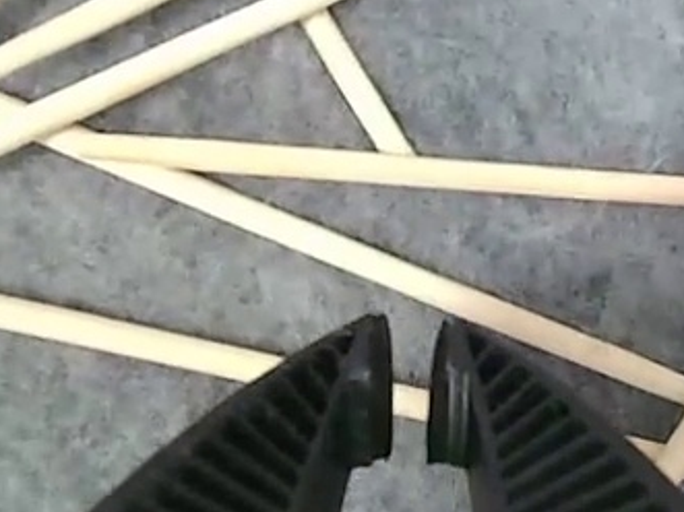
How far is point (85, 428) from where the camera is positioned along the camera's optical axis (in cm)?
17.2

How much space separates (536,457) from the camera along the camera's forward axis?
4.18 inches

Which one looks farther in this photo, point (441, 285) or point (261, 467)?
point (441, 285)

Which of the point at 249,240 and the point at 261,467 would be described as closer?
the point at 261,467

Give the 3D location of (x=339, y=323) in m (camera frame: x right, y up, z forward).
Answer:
(0.000, -0.012, 0.174)

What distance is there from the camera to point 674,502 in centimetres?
9.5

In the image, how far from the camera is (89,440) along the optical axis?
17.2 centimetres

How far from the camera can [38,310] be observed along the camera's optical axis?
169 millimetres

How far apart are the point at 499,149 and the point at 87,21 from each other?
0.08 meters

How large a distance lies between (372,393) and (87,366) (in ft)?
0.23

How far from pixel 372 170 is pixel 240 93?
2.8 cm

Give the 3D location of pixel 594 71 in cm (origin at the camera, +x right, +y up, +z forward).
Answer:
(4.9, 3.6, 17.6)

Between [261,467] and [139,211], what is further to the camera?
[139,211]

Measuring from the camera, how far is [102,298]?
0.566 feet

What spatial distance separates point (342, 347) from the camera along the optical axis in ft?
0.41

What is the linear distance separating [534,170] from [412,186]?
0.076 ft

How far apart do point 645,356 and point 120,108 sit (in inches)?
4.27

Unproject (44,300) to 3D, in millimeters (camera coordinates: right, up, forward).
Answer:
(-51, -7, 172)

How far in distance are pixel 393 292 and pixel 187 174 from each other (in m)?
0.04

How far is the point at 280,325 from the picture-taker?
174mm

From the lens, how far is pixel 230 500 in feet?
0.32
